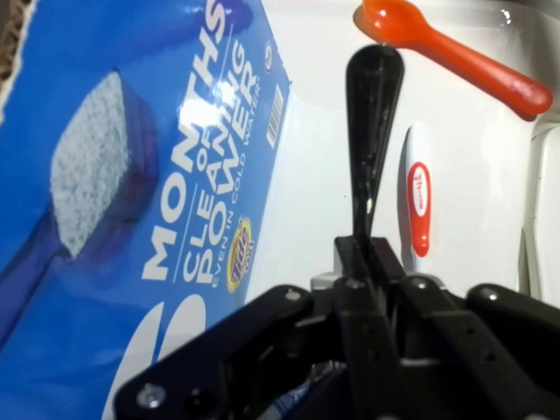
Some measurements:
Between point (452, 315) and point (269, 134), what's the distance (centimetres)? Leave out the unit. -> 21.9
Point (65, 148) or point (269, 134): which one is farther away from the camera? -> point (269, 134)
Check: point (156, 151) nearer than 39 centimetres to camera? Return a boolean. -> true
What's the distance from my viewpoint to point (506, 293) (centimetres)? Leave out the unit. -> 11.9
distance from point (65, 148) to point (430, 402) (centimetres)? Leave out the unit. -> 10.5
how far is it point (506, 293) to point (465, 53)
Report lengths in centimetres. Leave out the unit. -> 25.8
